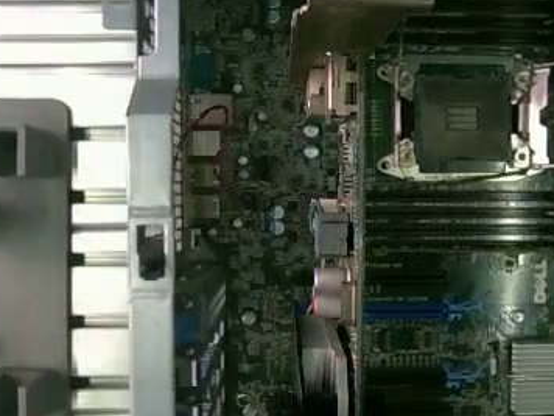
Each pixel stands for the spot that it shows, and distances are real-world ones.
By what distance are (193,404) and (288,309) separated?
11.8cm

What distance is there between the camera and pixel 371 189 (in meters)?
0.370

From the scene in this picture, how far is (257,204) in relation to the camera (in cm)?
37.2

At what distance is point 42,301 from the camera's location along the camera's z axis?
39.1 cm

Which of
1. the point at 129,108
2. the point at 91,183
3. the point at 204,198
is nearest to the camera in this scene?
the point at 129,108

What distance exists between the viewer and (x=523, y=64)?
365 millimetres

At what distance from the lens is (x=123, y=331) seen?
1.295 feet

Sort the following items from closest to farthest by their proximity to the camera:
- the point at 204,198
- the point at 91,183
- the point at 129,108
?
1. the point at 129,108
2. the point at 204,198
3. the point at 91,183

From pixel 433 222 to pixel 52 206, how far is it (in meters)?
0.237

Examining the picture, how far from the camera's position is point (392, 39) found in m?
0.368

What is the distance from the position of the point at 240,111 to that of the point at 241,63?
29 millimetres

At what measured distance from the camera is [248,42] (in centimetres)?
37.0

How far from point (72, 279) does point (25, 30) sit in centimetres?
16.0

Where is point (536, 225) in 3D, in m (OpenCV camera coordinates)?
(0.158, 0.010, 0.366)

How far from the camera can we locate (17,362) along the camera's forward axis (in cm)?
39.2

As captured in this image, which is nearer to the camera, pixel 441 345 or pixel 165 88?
pixel 165 88

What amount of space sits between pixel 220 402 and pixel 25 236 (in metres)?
0.162

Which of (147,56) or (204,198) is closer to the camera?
(147,56)

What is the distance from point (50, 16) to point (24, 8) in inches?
0.68

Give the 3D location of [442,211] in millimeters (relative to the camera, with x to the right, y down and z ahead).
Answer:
(101, 2, 369)

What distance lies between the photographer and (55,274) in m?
0.391

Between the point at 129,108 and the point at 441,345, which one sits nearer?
the point at 129,108

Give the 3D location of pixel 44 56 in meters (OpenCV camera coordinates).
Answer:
(-0.146, -0.095, 0.392)
